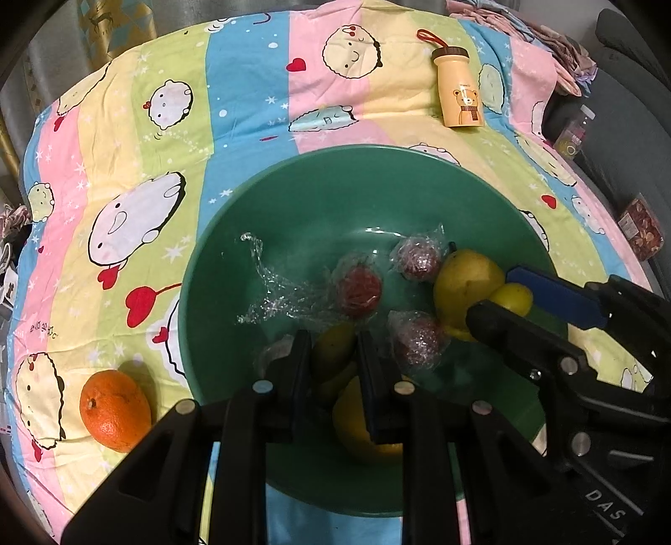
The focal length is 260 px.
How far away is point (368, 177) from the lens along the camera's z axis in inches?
6.77

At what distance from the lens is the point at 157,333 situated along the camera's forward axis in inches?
6.78

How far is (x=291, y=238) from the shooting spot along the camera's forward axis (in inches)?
7.24

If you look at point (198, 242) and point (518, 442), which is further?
point (198, 242)

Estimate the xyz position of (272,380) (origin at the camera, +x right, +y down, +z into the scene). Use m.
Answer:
(-0.023, 0.038, 0.083)

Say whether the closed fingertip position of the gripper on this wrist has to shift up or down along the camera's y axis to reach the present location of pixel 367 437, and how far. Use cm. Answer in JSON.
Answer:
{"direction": "down", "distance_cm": 4.1}

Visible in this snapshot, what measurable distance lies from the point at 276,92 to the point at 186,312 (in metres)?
0.337

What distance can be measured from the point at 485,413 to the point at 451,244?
0.498ft

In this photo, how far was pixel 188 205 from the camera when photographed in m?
0.245

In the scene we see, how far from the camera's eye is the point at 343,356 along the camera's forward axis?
0.110 m

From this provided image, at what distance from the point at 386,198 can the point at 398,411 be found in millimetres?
152

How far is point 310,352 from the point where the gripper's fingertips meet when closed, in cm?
2.2

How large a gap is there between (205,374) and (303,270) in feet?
0.361

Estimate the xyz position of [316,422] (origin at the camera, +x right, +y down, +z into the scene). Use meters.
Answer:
(-0.012, 0.088, 0.134)

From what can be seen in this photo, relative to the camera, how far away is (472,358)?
15.7 centimetres

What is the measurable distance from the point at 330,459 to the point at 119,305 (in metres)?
0.231

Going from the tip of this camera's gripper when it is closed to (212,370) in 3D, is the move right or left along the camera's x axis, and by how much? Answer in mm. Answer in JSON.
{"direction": "left", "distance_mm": 57}

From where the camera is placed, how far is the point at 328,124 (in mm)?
342

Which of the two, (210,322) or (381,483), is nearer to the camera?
(381,483)

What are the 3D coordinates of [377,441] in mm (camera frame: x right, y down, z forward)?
(13, 52, 67)

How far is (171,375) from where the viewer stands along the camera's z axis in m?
0.155

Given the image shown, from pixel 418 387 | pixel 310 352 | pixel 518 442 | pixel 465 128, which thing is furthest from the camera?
pixel 465 128

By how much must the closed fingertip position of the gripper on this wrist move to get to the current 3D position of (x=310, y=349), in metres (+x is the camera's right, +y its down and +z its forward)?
(-0.012, -0.001, -0.018)

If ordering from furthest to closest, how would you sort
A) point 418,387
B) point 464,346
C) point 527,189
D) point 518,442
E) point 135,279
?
1. point 527,189
2. point 135,279
3. point 464,346
4. point 418,387
5. point 518,442

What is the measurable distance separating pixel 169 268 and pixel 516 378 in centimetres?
28.5

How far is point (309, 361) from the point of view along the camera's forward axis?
10.5cm

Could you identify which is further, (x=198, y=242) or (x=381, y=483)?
(x=198, y=242)
